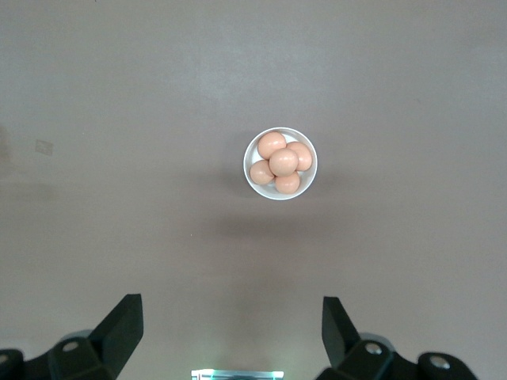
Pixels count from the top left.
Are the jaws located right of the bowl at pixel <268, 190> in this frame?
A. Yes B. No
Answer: B.
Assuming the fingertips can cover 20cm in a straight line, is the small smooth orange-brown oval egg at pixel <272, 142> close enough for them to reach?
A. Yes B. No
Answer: B.
